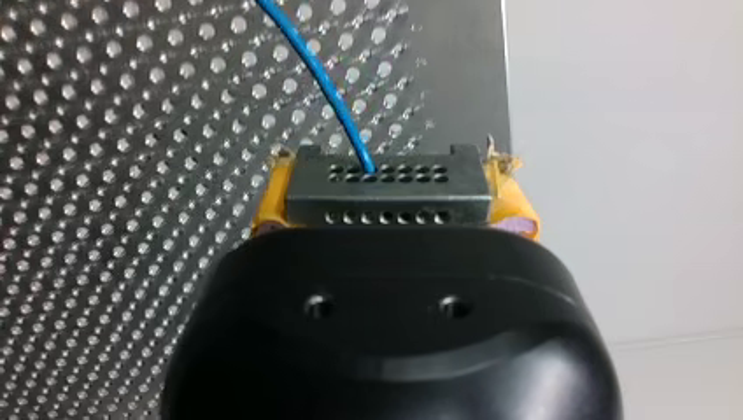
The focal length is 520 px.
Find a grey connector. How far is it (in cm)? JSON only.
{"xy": [386, 188], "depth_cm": 12.3}
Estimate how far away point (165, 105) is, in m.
0.341
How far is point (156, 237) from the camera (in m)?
0.390
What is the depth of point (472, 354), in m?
0.069
